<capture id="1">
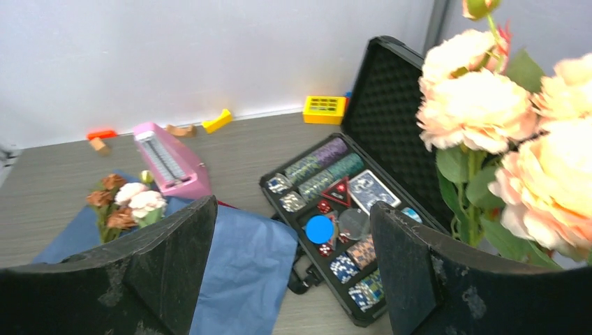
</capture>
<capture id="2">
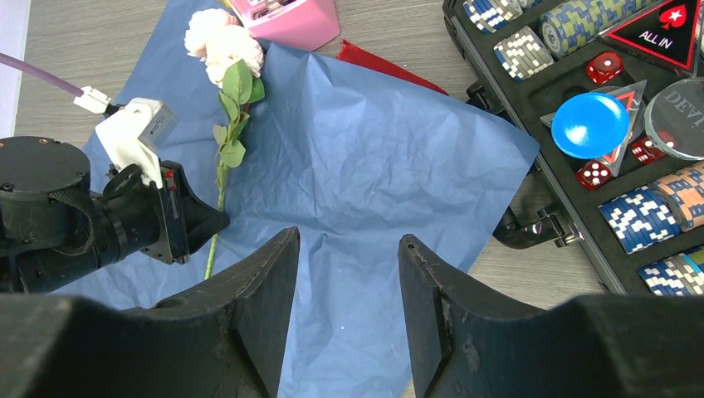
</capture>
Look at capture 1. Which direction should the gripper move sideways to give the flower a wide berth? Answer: left
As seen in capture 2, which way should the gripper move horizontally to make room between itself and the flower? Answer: right
